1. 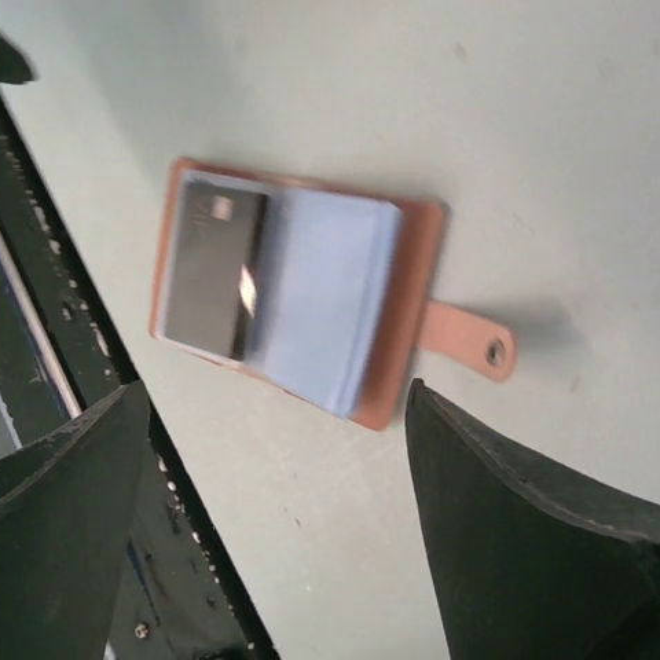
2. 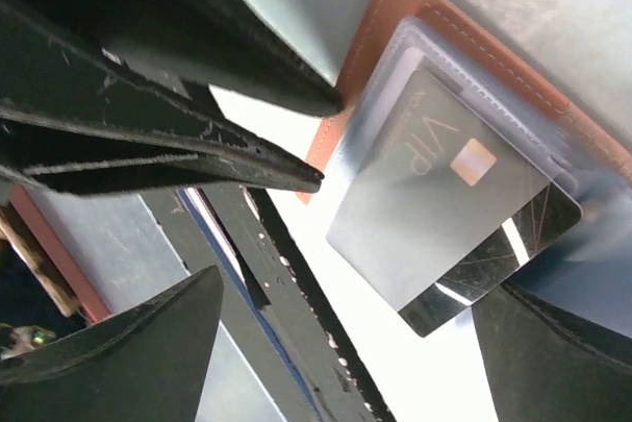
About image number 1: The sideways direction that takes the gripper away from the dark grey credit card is right.
